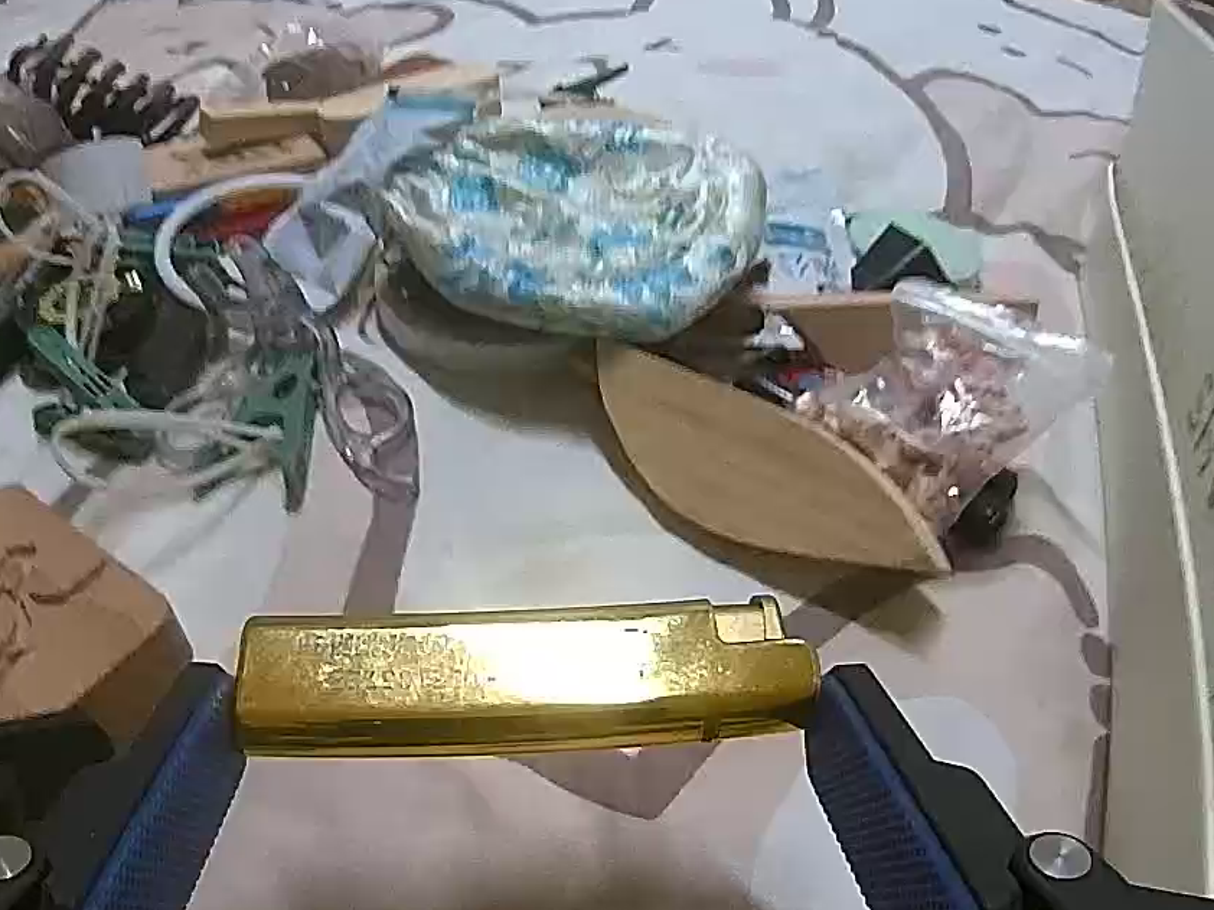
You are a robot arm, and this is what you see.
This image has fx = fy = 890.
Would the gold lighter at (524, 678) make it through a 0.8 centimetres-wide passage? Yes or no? no
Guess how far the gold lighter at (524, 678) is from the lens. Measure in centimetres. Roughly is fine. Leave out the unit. 11
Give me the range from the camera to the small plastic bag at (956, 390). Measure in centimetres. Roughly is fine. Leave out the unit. 20
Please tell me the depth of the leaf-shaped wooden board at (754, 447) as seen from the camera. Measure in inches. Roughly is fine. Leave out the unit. 8
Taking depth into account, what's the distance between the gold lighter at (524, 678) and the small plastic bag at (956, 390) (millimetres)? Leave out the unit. 138
